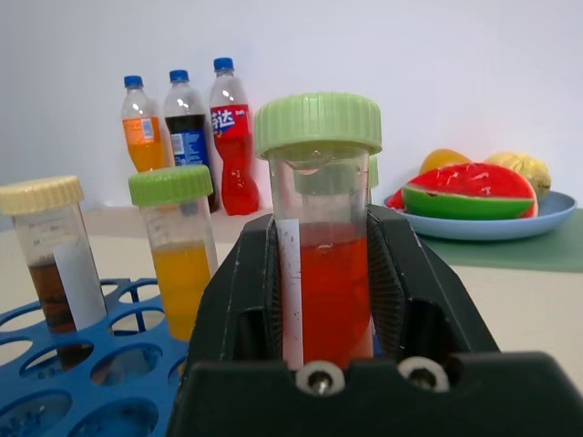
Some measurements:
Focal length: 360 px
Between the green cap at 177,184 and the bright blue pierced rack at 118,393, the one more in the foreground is the bright blue pierced rack.
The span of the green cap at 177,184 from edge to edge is 0.015 meters.
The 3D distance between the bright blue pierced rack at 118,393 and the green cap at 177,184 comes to 0.081 meters.
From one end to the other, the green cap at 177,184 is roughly 0.033 meters.
